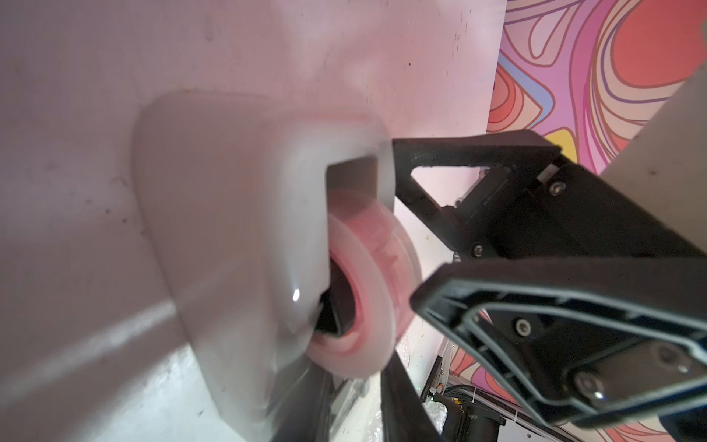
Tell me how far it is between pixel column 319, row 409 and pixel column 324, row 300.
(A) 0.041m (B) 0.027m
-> (B) 0.027m
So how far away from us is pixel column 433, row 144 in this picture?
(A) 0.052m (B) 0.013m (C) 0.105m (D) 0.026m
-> (C) 0.105m
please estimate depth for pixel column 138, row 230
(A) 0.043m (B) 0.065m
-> (B) 0.065m
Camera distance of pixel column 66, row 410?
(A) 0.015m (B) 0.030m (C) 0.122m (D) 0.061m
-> (D) 0.061m
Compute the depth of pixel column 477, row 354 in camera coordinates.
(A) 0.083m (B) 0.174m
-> (A) 0.083m
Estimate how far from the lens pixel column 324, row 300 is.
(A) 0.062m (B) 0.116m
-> (A) 0.062m
